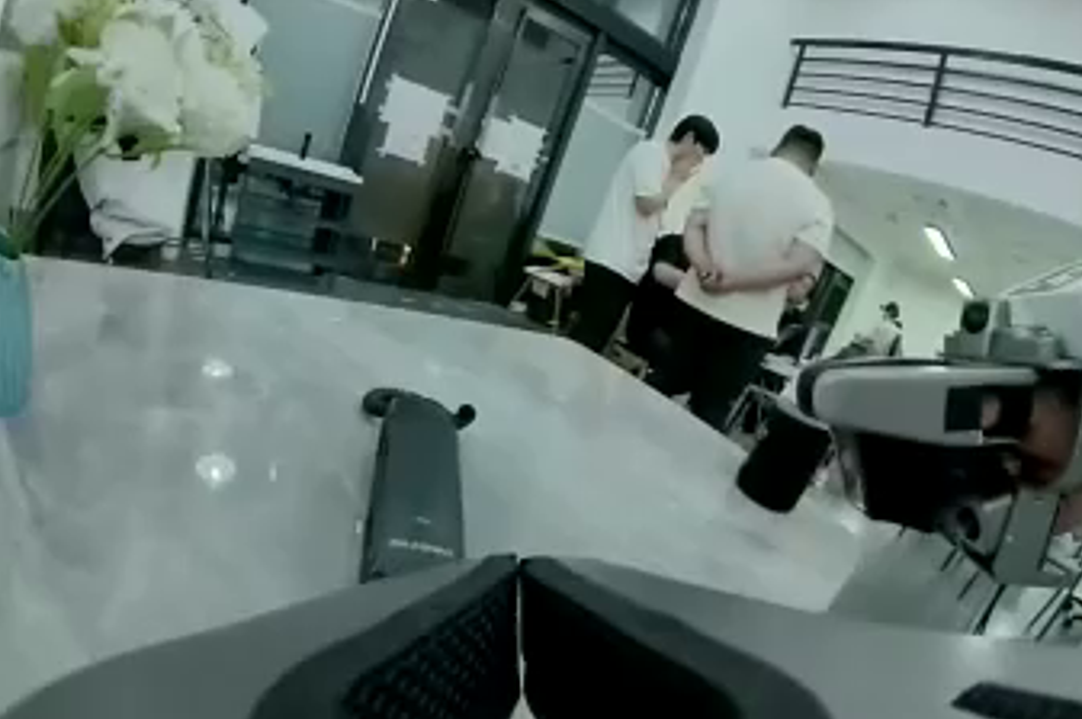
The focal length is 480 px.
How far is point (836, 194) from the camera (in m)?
4.428
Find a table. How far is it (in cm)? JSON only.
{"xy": [155, 534], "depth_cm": 22.5}
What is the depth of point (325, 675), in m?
0.060
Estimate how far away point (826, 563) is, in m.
0.415
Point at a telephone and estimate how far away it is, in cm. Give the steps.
Pixel: (409, 489)
Endpoints: (369, 484), (459, 486)
Apparent size = sqrt((459 - 369)^2 + (486 - 484)^2) = 90 px
Physical size: about 5.4 cm
Depth = focal length * physical size / apparent size = 480 * 5.4 / 90 = 28.8 cm
